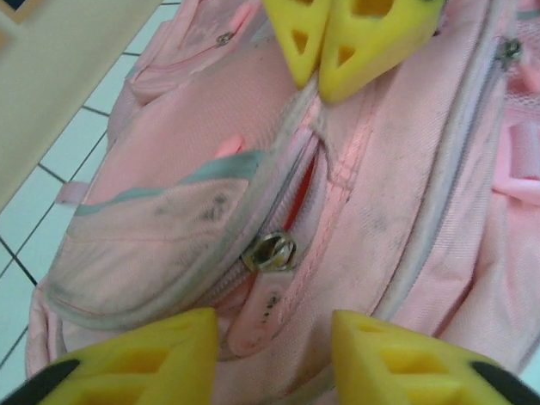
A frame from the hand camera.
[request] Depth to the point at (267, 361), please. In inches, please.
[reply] 4.1 inches.
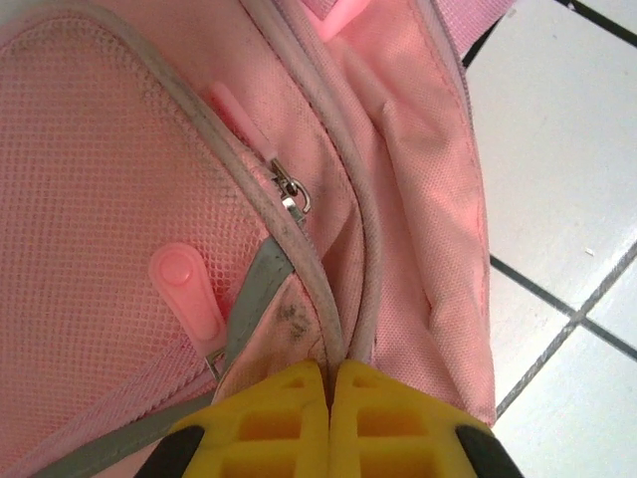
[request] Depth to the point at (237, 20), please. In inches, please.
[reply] 4.4 inches.
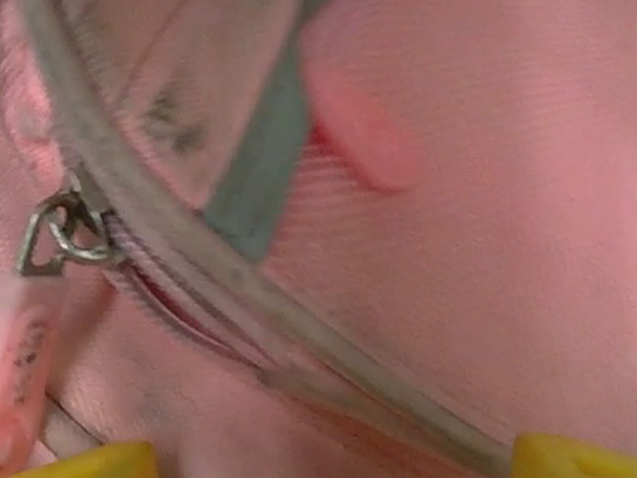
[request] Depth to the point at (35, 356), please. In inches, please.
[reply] 3.5 inches.
